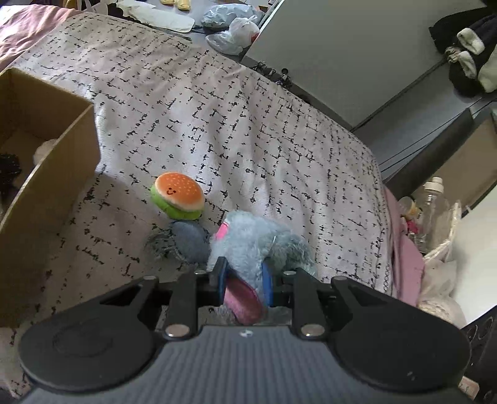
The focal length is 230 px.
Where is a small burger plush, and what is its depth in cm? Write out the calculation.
Position in the image: (175, 192)
Opposite edges: (158, 177), (200, 215)
Apparent size = √((200 − 158)² + (215 − 177)²) = 57 px
Real size ≈ 6.1 cm
Depth = focal length × real size ÷ apparent size = 230 × 6.1 ÷ 57 = 24.6 cm
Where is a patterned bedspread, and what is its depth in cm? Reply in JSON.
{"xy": [175, 105], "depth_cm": 31.3}
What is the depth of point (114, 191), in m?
0.219
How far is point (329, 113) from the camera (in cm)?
139.2
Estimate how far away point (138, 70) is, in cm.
30.2
